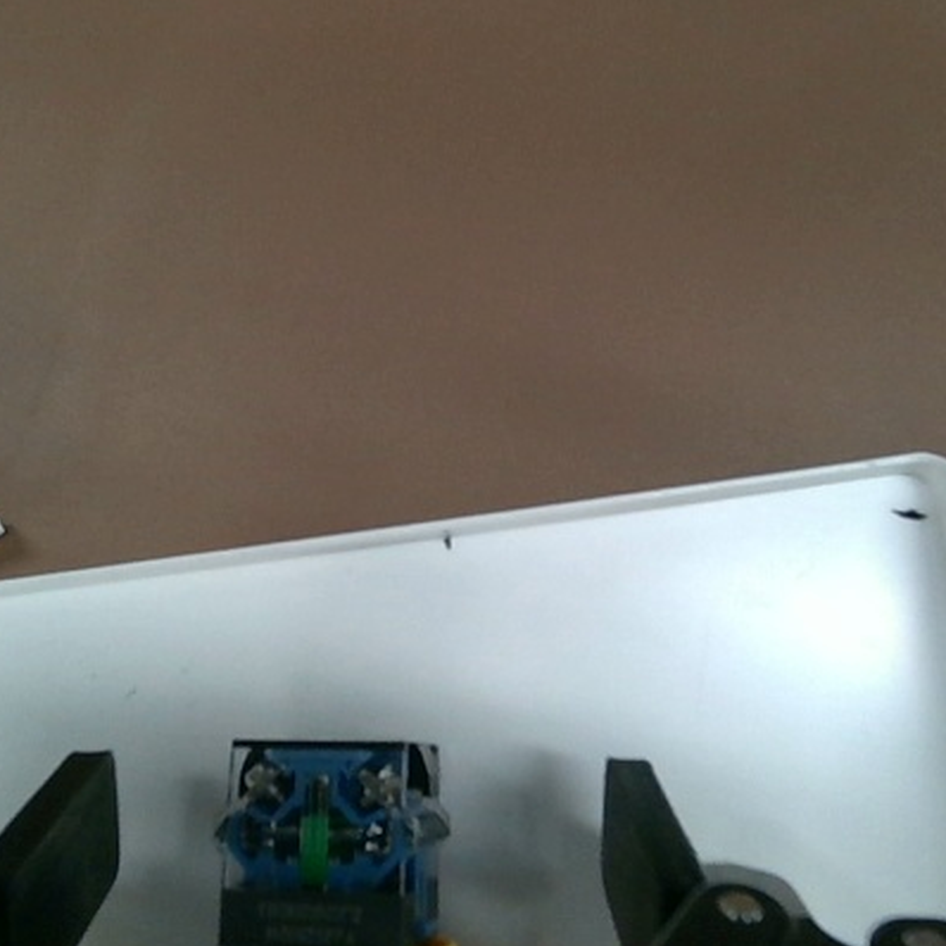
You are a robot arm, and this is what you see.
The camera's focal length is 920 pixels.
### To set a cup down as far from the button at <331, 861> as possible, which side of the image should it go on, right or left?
Right.

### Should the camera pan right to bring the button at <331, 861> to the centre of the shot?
No.

